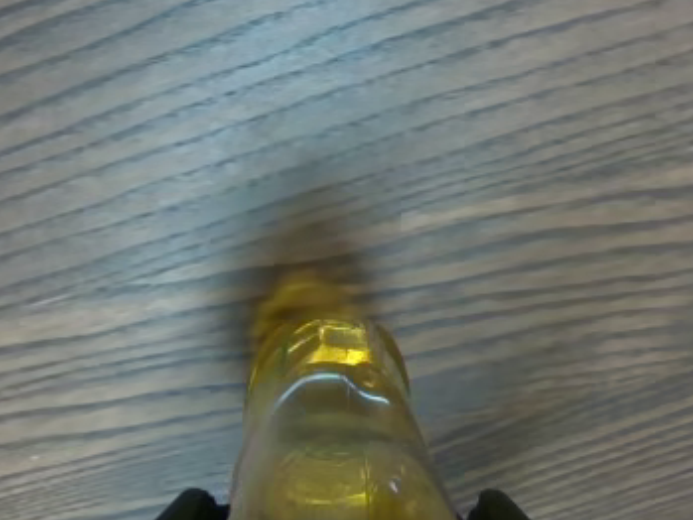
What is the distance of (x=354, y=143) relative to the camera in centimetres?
19.8

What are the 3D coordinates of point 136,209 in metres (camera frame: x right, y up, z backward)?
(-0.064, 0.015, -0.195)

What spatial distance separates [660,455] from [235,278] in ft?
0.512

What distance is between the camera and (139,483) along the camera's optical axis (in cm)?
20.6

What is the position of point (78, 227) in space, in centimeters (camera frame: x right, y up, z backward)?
(-8.1, 1.0, -19.5)

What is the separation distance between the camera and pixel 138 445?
204mm

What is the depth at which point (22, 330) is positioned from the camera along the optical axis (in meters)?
0.197

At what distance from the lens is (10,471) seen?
0.662ft

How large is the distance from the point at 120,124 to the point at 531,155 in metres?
0.125

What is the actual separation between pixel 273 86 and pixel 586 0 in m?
0.098

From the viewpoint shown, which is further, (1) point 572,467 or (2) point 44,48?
(1) point 572,467

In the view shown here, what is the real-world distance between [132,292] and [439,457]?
0.113 m

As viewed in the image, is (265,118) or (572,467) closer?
(265,118)

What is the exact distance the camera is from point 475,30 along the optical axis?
0.197 m

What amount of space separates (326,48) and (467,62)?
4.3cm

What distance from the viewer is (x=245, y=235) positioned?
19.9 centimetres

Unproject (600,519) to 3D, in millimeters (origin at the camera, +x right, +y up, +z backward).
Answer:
(88, -90, -219)

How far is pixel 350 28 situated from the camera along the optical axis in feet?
0.636

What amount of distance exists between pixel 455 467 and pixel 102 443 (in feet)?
0.381

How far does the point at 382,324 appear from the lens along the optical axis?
205 mm
